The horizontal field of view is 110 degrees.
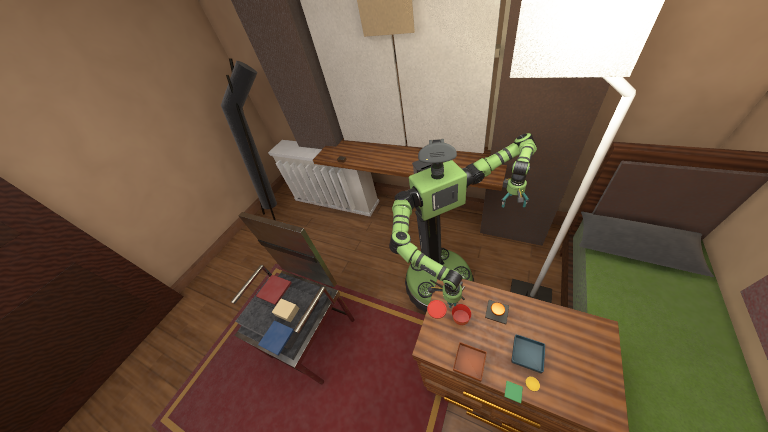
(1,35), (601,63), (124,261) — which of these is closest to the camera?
(601,63)

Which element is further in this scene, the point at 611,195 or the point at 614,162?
the point at 611,195

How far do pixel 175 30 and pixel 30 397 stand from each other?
3.120m

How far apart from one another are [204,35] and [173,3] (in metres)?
0.306

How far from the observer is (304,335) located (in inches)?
69.02

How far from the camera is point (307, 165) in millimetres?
2821

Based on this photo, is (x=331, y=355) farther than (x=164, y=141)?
No

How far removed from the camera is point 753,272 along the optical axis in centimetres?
138.8

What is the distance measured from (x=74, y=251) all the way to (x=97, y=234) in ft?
0.781

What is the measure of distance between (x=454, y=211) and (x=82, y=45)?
3366 millimetres

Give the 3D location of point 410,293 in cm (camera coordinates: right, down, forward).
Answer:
(22.3, 65.2, 228.4)

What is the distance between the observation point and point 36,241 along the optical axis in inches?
73.40

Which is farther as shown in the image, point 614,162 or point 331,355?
point 331,355

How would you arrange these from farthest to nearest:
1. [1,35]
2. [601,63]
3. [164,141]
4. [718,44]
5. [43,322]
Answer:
1. [164,141]
2. [43,322]
3. [1,35]
4. [718,44]
5. [601,63]

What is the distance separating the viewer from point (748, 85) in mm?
1541

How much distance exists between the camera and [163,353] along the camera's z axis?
8.058 feet

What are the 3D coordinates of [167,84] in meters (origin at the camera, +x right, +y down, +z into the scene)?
(-1.983, -1.204, 2.486)

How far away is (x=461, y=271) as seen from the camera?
2.226 m

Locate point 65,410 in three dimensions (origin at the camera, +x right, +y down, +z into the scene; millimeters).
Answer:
(-2545, 1554, 2169)

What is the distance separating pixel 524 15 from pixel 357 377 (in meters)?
2.245

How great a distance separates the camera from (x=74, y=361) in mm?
2158

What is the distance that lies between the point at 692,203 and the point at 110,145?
416.8 centimetres

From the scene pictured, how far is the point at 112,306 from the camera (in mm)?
2312
